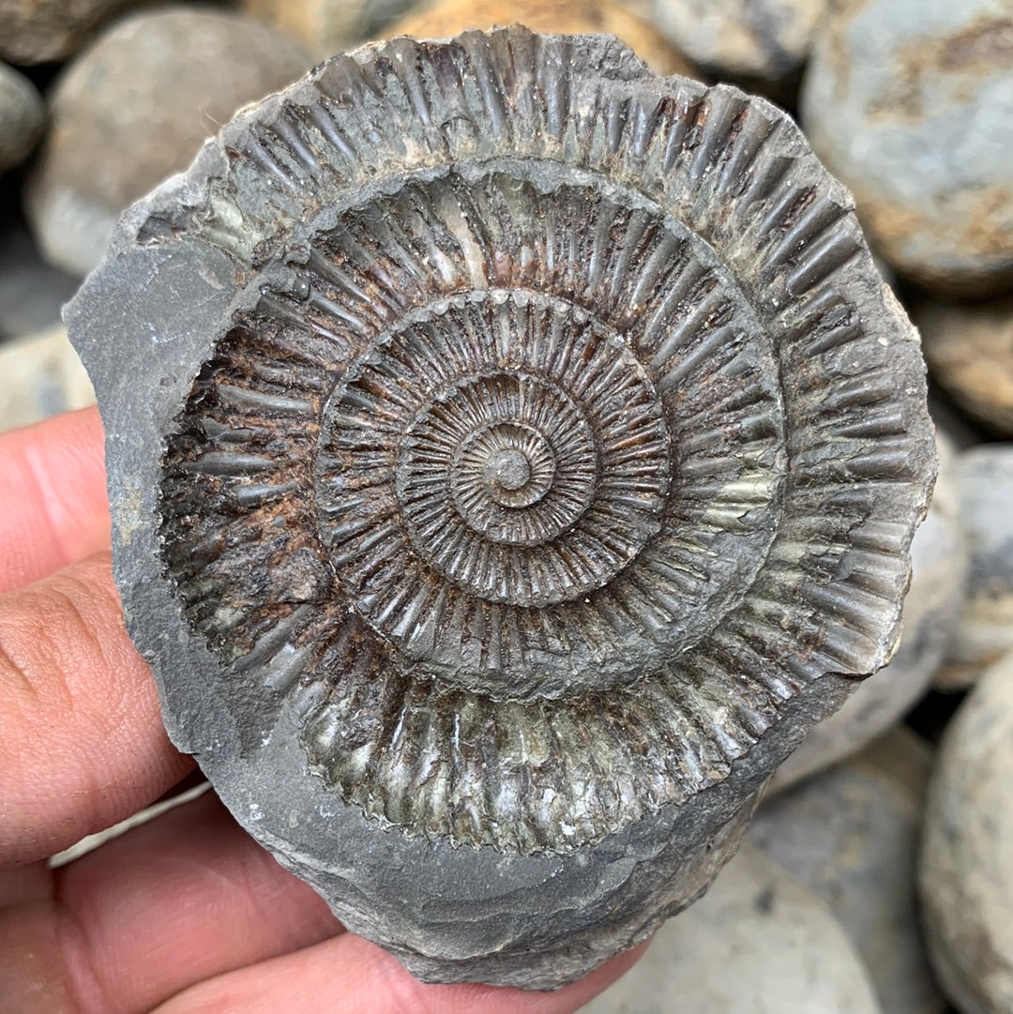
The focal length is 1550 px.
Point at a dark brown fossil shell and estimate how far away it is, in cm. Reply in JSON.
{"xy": [503, 483], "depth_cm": 13.2}
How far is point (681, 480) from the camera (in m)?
0.14
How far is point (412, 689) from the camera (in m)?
0.14
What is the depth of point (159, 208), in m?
0.14
